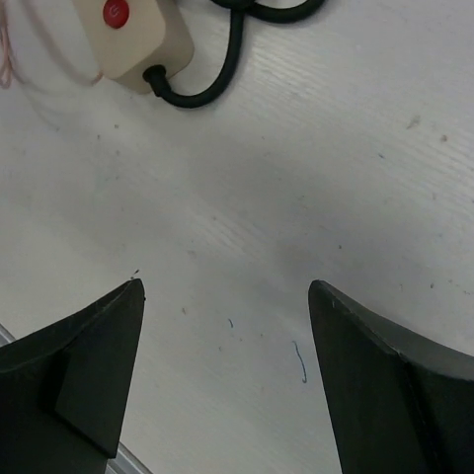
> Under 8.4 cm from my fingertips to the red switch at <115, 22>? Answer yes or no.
No
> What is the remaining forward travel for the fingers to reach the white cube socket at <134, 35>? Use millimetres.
Approximately 129 mm
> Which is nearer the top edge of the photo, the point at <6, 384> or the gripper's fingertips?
The gripper's fingertips
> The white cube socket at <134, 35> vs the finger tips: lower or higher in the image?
Higher
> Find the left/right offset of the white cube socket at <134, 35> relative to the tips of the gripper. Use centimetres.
Left: 4.8 cm
